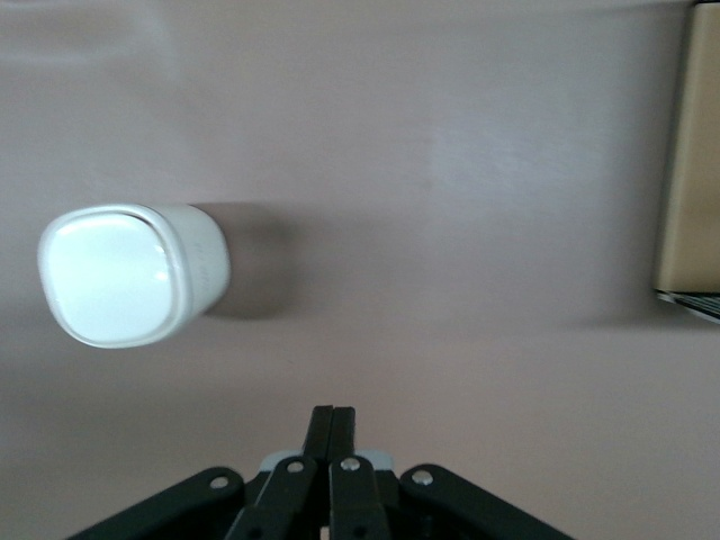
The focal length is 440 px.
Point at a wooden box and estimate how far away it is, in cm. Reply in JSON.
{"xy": [689, 169], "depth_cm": 44.7}
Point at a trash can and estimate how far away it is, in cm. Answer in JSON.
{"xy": [131, 275], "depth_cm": 38.5}
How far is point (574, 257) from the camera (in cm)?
49.1
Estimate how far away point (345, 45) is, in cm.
46.8
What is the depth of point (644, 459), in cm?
52.7
